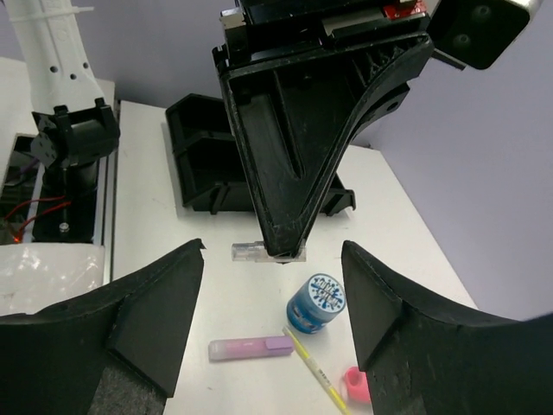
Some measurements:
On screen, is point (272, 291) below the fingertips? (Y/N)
Y

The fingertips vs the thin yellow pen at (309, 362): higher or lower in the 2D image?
Higher

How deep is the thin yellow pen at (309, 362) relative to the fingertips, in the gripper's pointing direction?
Approximately 5.5 cm

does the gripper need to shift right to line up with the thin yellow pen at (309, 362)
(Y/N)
Y

